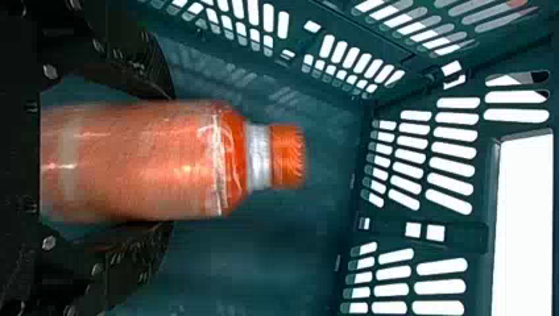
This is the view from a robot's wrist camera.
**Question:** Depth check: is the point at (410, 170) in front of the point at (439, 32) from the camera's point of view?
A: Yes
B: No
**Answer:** B

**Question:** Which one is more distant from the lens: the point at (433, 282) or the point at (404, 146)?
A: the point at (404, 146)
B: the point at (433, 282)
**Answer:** A

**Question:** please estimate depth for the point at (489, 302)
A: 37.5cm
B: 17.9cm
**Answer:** B

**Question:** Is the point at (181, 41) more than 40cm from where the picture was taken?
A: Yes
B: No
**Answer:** B

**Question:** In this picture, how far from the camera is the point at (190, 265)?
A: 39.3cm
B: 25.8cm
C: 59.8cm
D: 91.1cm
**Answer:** B

